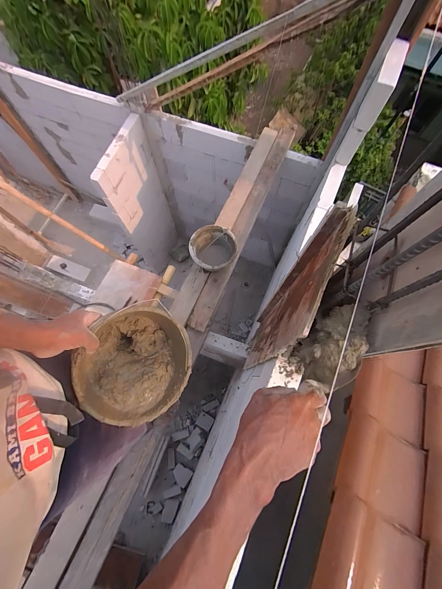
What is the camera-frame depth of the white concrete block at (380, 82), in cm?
110.3
